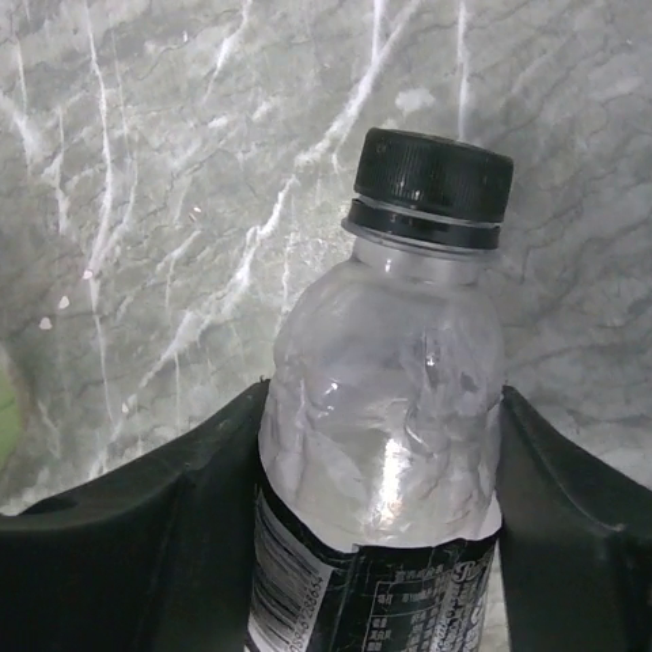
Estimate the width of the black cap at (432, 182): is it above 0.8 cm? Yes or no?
yes
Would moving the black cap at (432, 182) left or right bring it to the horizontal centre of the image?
left
